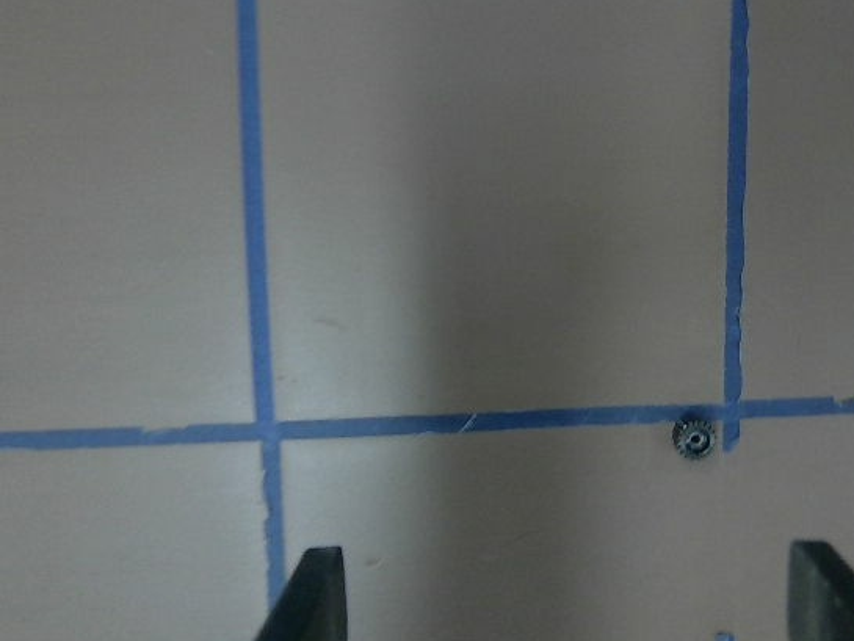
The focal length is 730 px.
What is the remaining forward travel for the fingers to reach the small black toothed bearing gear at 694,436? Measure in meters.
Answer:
0.223 m
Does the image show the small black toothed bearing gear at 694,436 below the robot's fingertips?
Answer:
no
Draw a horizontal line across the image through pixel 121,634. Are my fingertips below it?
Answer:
no
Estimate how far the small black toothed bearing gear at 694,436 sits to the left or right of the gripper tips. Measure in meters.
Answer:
0.086 m to the right
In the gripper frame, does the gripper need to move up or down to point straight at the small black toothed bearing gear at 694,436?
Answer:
down
